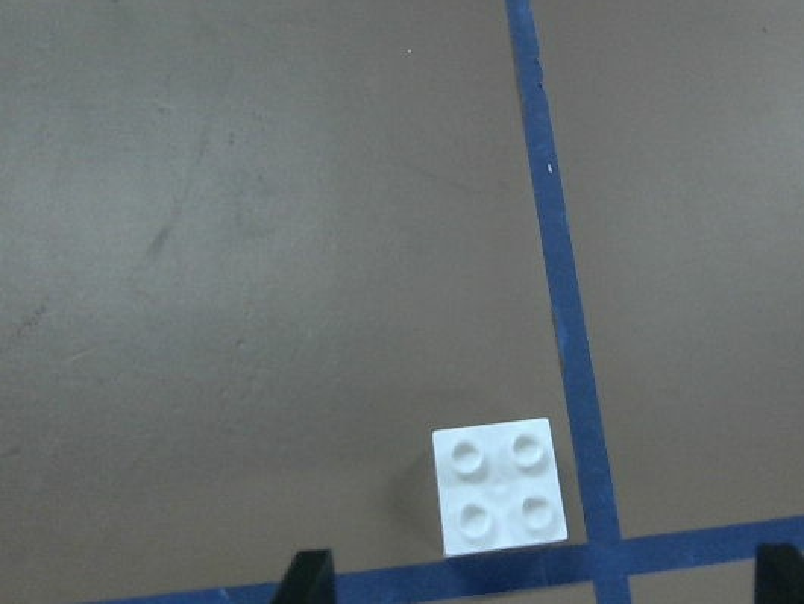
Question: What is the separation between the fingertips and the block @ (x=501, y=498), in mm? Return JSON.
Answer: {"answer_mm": 25}

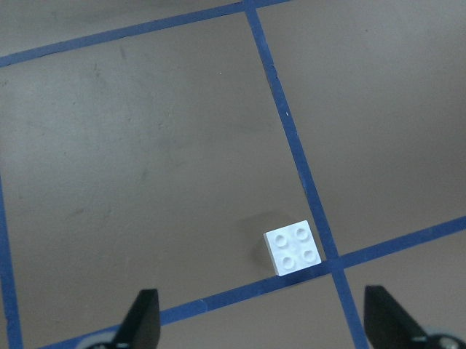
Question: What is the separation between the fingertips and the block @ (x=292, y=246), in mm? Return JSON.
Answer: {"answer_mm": 87}

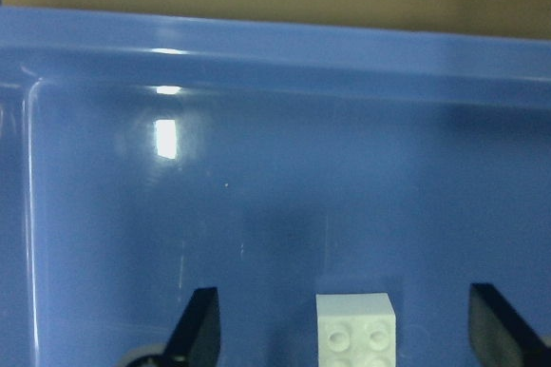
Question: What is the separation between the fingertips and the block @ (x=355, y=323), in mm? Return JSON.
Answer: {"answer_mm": 22}

